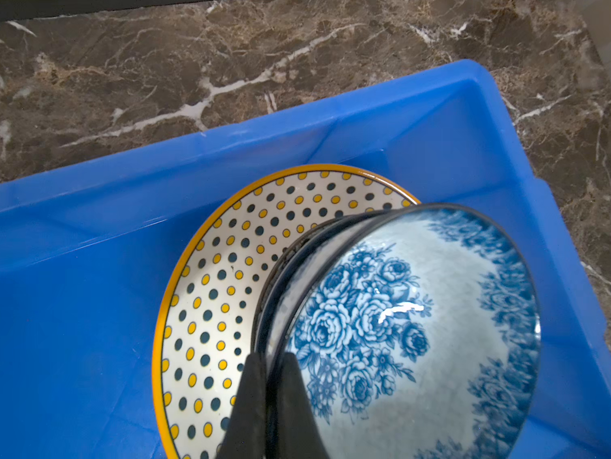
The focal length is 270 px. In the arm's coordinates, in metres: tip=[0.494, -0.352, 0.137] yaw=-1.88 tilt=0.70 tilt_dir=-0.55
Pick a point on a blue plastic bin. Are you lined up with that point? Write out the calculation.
Blue plastic bin: at (27, 269)
Going straight down, the gripper lands at: (240, 330)
Error right in the image: about -0.140 m
Error up in the image: about 0.036 m
Image right, in the arm's axes = (cos(yaw), sin(yaw)) = (cos(-1.88), sin(-1.88)) = (-0.304, -0.953)
Image up, in the arm's axes = (-sin(yaw), cos(yaw)) = (0.953, -0.304)
Move = error right * image right + error up * image up = -0.140 * (-0.304, -0.953) + 0.036 * (0.953, -0.304) = (0.077, 0.122) m
New position = tip + move = (0.494, -0.352) + (0.077, 0.122) = (0.571, -0.230) m
Distance to move = sqrt(0.077^2 + 0.122^2) = 0.144 m
Lined up (within 0.02 m)? 0.144 >= 0.02, so no
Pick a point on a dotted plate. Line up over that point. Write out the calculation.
Dotted plate: at (233, 252)
Going straight down, the gripper lands at: (240, 330)
Error right in the image: about -0.006 m
Error up in the image: about 0.045 m
Image right, in the arm's axes = (cos(yaw), sin(yaw)) = (cos(-1.88), sin(-1.88)) = (-0.304, -0.953)
Image up, in the arm's axes = (-sin(yaw), cos(yaw)) = (0.953, -0.304)
Move = error right * image right + error up * image up = -0.006 * (-0.304, -0.953) + 0.045 * (0.953, -0.304) = (0.045, -0.008) m
New position = tip + move = (0.494, -0.352) + (0.045, -0.008) = (0.539, -0.360) m
Distance to move = sqrt(0.045^2 + (-0.008)^2) = 0.046 m
Lined up already (within 0.02 m)? 0.046 >= 0.02, so no
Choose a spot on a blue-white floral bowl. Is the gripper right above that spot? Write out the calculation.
Blue-white floral bowl: at (405, 319)
Going straight down, the gripper lands at: (240, 330)
Error right in the image: about 0.075 m
Error up in the image: about 0.011 m
Image right, in the arm's axes = (cos(yaw), sin(yaw)) = (cos(-1.88), sin(-1.88)) = (-0.304, -0.953)
Image up, in the arm's axes = (-sin(yaw), cos(yaw)) = (0.953, -0.304)
Move = error right * image right + error up * image up = 0.075 * (-0.304, -0.953) + 0.011 * (0.953, -0.304) = (-0.012, -0.075) m
New position = tip + move = (0.494, -0.352) + (-0.012, -0.075) = (0.482, -0.427) m
Distance to move = sqrt((-0.012)^2 + (-0.075)^2) = 0.076 m
Lined up (within 0.02 m)? 0.076 >= 0.02, so no
